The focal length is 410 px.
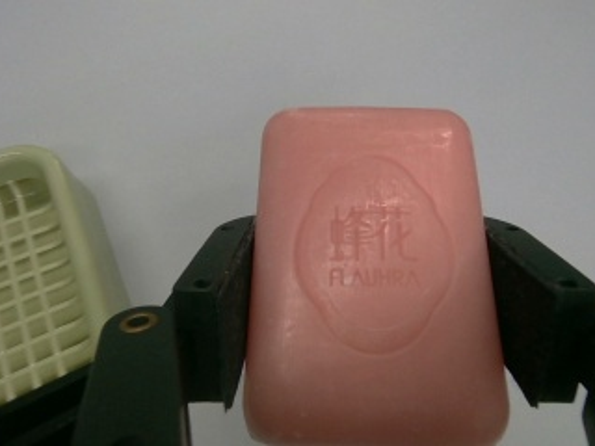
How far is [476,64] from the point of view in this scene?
0.265 meters

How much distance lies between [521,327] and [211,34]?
0.266 m

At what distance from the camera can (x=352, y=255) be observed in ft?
0.247

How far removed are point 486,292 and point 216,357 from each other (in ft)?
0.168

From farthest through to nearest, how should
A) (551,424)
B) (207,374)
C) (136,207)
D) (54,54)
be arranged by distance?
(54,54)
(136,207)
(551,424)
(207,374)

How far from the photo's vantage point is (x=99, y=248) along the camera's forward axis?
0.588ft

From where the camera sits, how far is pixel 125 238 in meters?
0.202

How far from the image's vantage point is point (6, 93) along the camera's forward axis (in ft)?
0.797

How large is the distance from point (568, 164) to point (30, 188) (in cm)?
28.7

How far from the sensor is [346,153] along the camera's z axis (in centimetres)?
8.3

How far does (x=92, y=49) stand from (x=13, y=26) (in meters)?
0.055

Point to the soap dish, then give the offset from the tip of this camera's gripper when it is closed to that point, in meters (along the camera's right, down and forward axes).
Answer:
(2, 270), offset (-0.141, 0.012, 0.064)

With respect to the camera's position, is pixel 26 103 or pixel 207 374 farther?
pixel 26 103

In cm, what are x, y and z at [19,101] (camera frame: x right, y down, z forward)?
(-16.0, -7.0, 24.1)

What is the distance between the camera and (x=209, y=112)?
240mm

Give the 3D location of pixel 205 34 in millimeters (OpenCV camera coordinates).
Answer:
(-61, -125, 271)

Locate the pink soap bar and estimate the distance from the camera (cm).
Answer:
(374, 279), 7.4 cm

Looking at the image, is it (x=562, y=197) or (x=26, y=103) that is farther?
(x=26, y=103)

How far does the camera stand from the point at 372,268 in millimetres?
74
